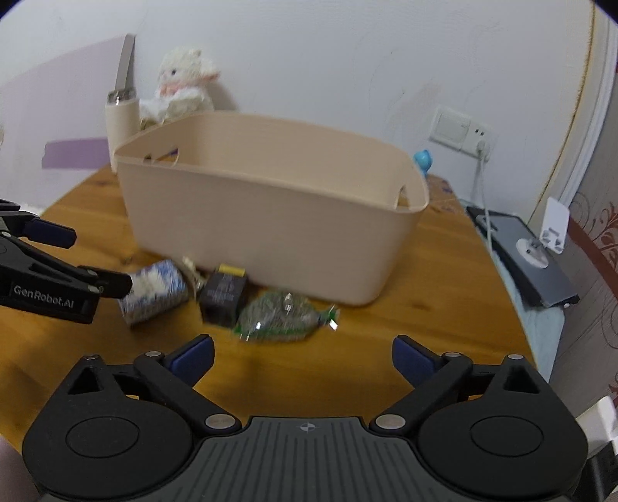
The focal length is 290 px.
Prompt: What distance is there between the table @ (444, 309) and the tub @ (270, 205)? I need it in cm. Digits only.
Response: 22.6

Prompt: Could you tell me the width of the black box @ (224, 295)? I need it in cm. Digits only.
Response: 4.0

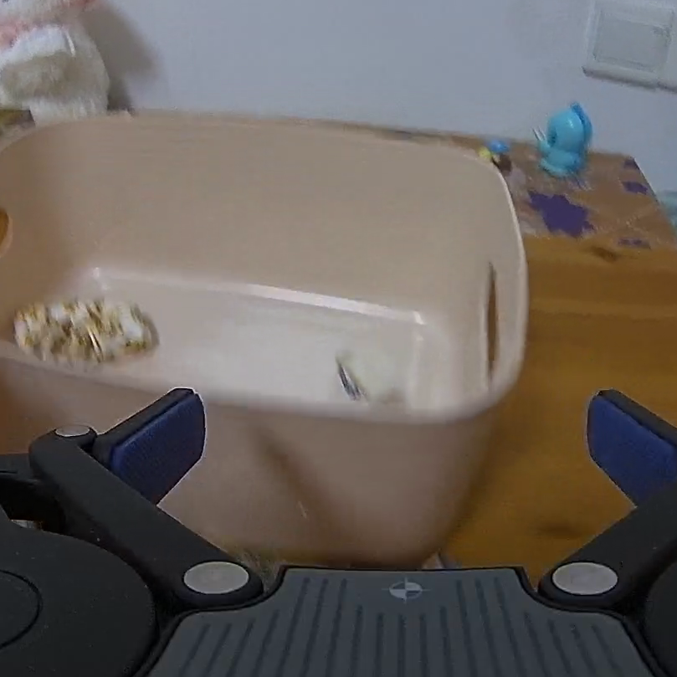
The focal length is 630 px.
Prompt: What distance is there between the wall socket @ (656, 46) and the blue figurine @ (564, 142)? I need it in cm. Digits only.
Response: 16.4

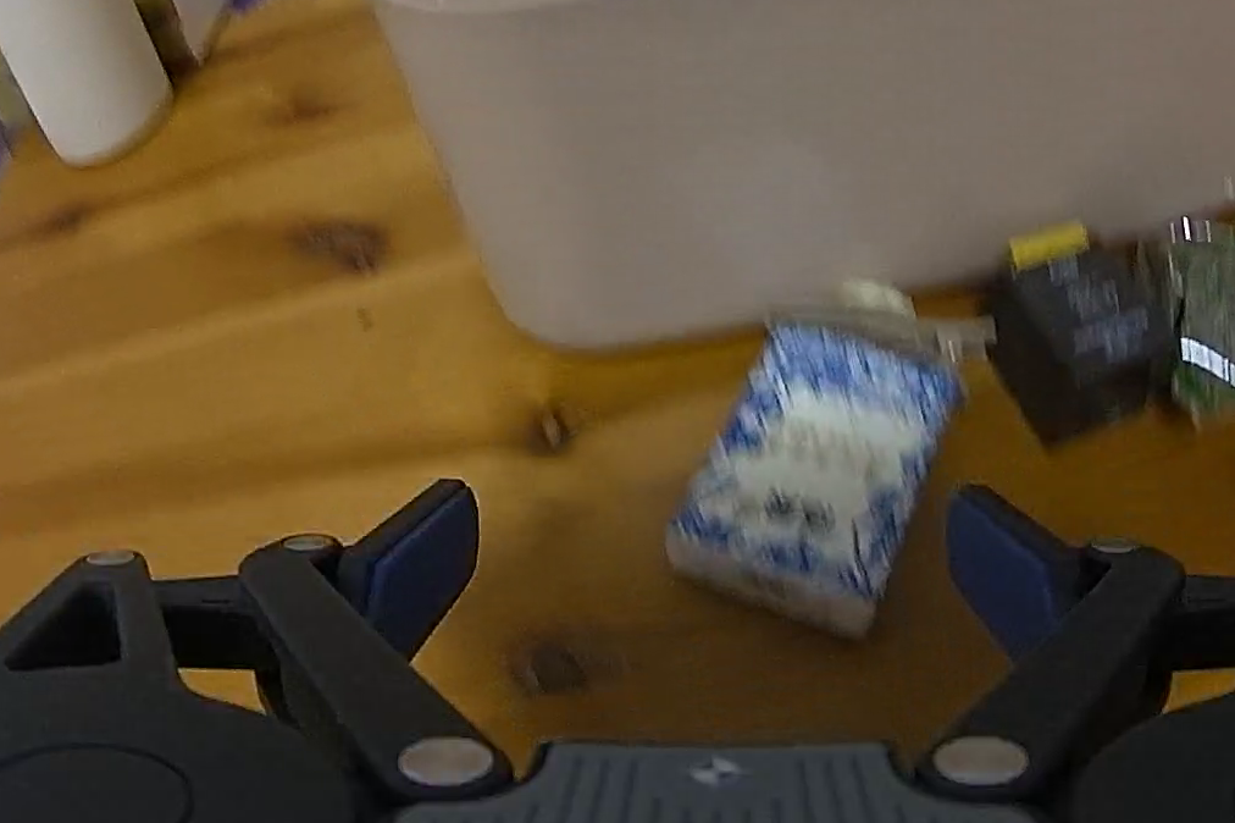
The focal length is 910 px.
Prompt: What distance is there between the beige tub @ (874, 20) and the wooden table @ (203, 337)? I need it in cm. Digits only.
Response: 23.1

